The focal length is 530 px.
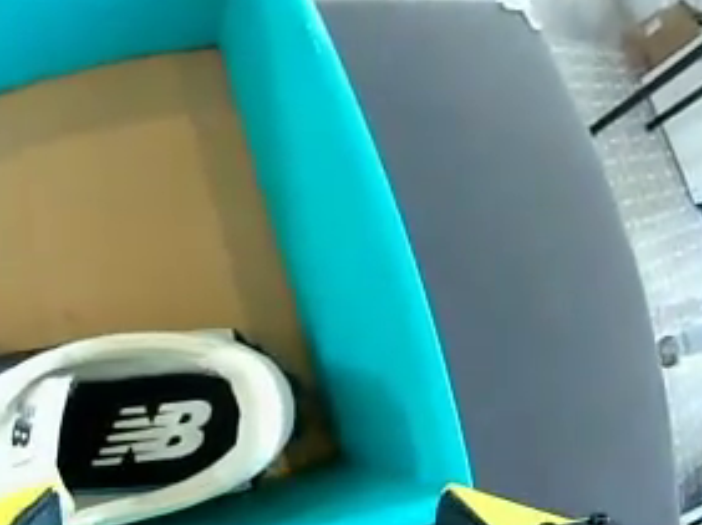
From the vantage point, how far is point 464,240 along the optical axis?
37.3 cm

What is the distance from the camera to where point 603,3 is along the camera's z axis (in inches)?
74.43

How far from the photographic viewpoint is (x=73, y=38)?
0.881 ft

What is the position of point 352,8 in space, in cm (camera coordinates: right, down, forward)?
(0.9, -20.9, 39.8)

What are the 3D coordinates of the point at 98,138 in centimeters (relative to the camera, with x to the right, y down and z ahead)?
(-15.5, -8.1, 29.6)

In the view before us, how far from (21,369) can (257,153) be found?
0.197m

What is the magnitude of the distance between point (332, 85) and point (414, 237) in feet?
0.566

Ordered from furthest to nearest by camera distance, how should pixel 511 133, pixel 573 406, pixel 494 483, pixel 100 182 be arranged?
pixel 511 133 > pixel 573 406 > pixel 494 483 > pixel 100 182

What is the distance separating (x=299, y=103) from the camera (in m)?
0.237

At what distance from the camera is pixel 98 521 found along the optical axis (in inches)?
6.65

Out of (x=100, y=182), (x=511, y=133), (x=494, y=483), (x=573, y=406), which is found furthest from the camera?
(x=511, y=133)

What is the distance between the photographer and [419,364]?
188mm

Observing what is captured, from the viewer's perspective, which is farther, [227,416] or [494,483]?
[494,483]

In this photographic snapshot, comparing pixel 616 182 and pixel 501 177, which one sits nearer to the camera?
pixel 501 177

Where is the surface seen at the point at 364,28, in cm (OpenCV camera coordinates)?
(1.7, -18.9, 39.6)

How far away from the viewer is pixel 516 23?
1.514ft

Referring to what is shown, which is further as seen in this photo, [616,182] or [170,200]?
[616,182]

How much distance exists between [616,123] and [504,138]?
1.549 m

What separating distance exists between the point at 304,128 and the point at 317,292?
86 millimetres

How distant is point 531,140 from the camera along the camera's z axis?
1.383ft

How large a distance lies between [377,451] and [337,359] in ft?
0.174

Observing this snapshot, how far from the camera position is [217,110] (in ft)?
1.071

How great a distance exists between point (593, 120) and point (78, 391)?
1781 millimetres
